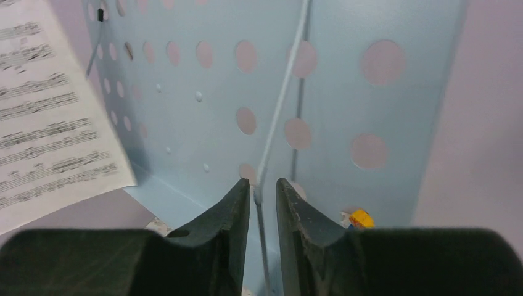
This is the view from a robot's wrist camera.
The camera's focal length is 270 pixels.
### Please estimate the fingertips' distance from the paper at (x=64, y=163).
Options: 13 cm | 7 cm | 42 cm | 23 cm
23 cm

